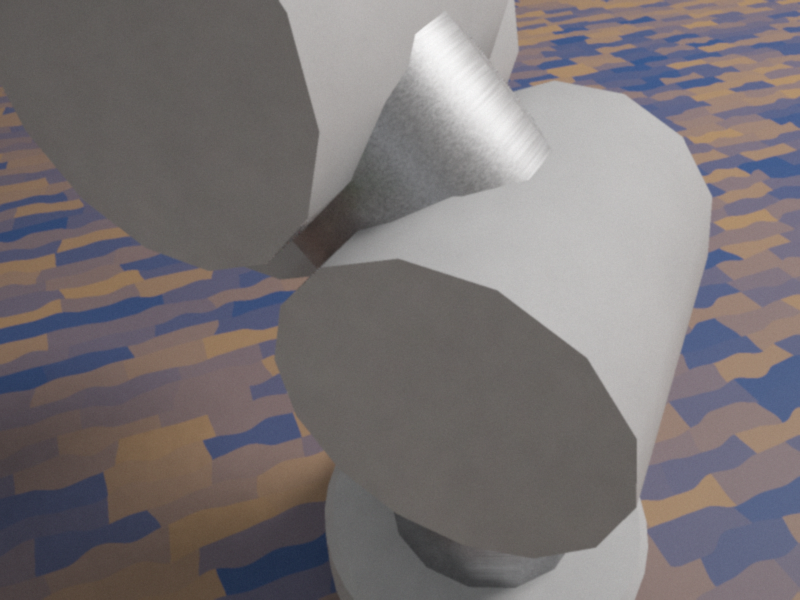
the surface at [471, 486] distance from viewpoint: 193 mm
range to the surface at [407, 69]: 171 mm
dist the surface at [407, 69] to the surface at [471, 486]: 117 mm
camera range to the surface at [665, 533]: 323 mm
closer to camera (the surface at [487, 521] vs the surface at [667, 38]): the surface at [487, 521]
the surface at [547, 338] z-depth: 146 mm
